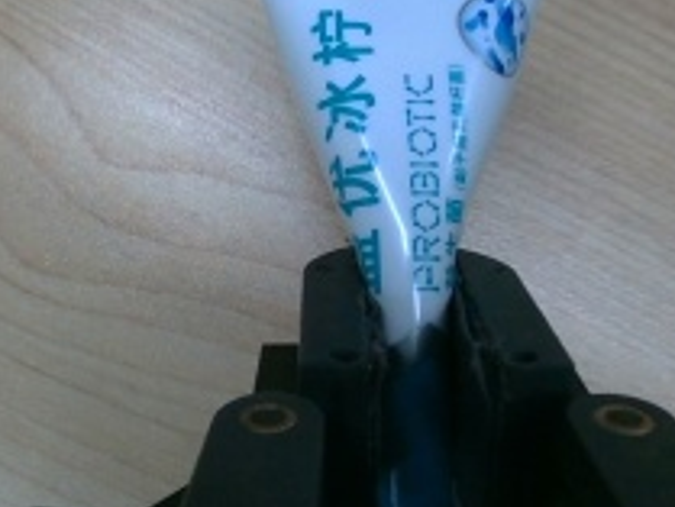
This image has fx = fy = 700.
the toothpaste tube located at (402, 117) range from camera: 0.080 m
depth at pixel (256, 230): 0.134 m
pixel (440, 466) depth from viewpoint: 0.089 m
